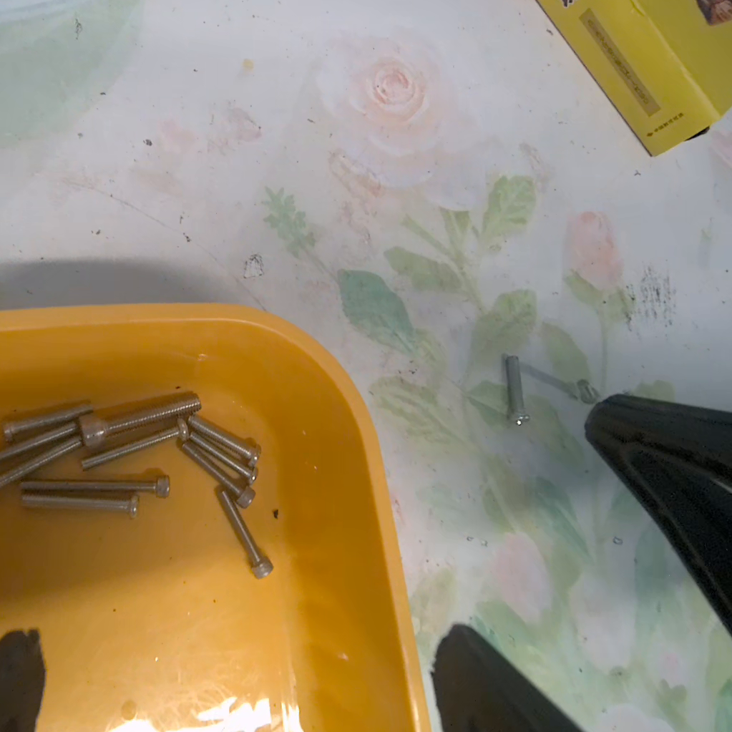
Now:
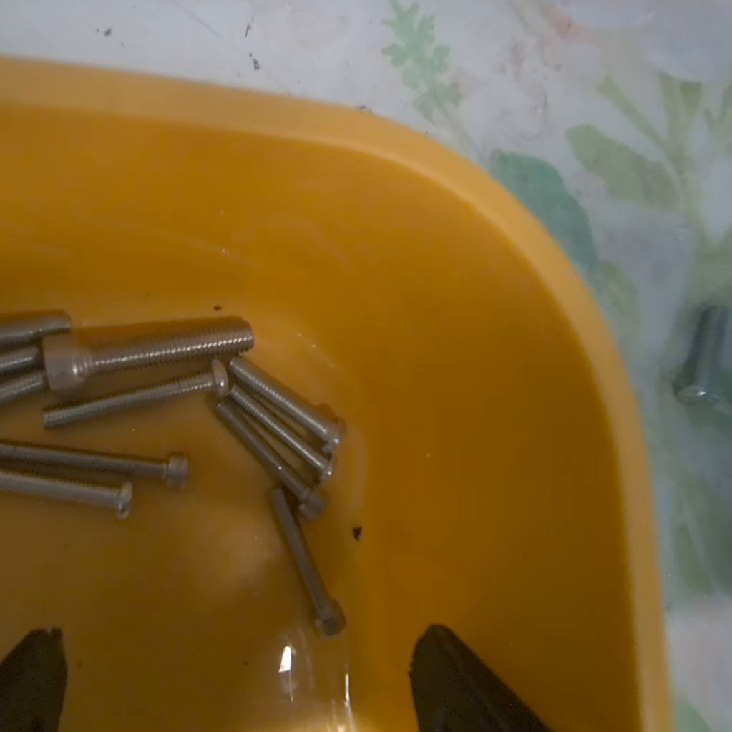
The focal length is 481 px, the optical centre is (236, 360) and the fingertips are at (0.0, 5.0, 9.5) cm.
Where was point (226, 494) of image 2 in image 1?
[193, 497]
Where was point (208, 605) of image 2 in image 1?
[188, 565]
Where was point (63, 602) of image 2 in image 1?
[100, 571]
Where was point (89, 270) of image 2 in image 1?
[104, 375]
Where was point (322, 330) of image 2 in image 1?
[240, 393]
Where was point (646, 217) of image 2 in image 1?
[442, 298]
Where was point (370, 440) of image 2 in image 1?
[276, 457]
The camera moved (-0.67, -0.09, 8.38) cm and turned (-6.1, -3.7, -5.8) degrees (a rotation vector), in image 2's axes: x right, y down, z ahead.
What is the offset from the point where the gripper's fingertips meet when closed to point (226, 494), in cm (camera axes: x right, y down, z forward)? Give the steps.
In image 1: (193, 497)
Lens distortion: small, but non-square pixels can throw off triangulation
Depth ≈ 11.8 cm
Right of the camera ≈ -0.2 cm
Down from the camera ≈ 3.1 cm
From the fingertips = (right, down, depth) − fingertips = (-0.2, 3.1, 11.8) − (0.0, 5.0, 9.5) = (-0.2, -1.9, 2.3) cm
Is that point where the fingertips would close? no
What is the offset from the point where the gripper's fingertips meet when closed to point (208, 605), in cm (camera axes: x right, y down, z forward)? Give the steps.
In image 1: (188, 565)
Lens distortion: small
With the camera's turn undone = (188, 565) rotated by (6.1, 3.7, 5.8) degrees = (203, 502)
Disparity in y = 502 − 605 = -103 px
Pixels from centre = 502 − 360 = 142 px
Depth = (focal length × move down − pixels from centre × move ahead) ÷ disparity = (481 × (-0.09) − 142 × 8.38) ÷ (-103) = (-43.29 − 1189.96) ÷ (-103) = -1233.25 ÷ (-103) = 12.0 cm
Right of the camera ≈ -0.7 cm
Down from the camera ≈ 5.6 cm
From the fingertips = (right, down, depth) − fingertips = (-0.7, 5.6, 12.0) − (0.0, 5.0, 9.5) = (-0.7, 0.6, 2.5) cm
Is that point where the fingertips would close? no
